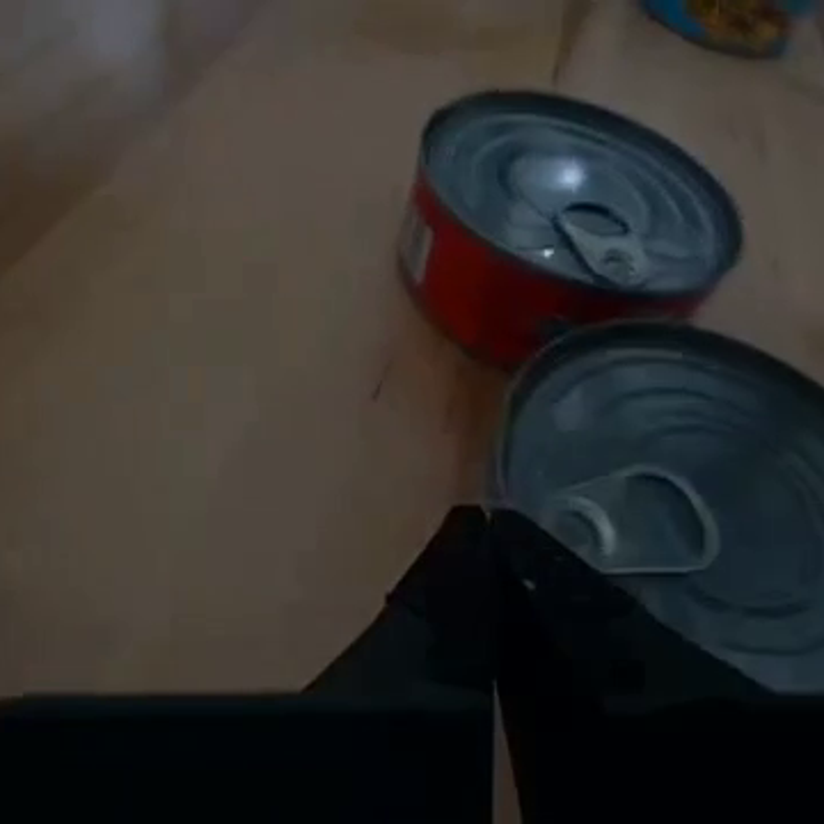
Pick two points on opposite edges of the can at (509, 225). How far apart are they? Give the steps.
Physical size ≈ 8.6 cm
Edge pixels: (398, 259), (700, 168)
Apparent size = √((700 - 398)² + (259 - 168)²) = 315 px
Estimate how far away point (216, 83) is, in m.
0.243
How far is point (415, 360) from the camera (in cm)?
18.1
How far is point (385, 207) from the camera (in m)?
0.219
